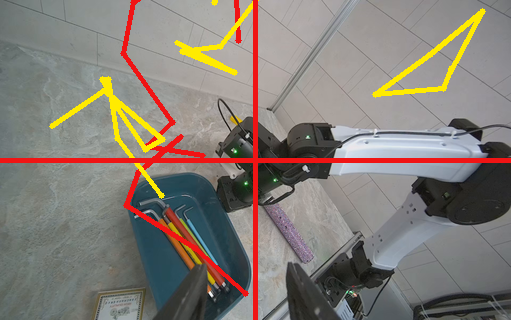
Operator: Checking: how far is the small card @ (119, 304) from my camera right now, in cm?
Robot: 24.2
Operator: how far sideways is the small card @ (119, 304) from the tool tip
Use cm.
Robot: 17.7 to the left
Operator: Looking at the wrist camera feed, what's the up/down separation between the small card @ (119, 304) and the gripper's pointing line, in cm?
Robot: 17.8 down
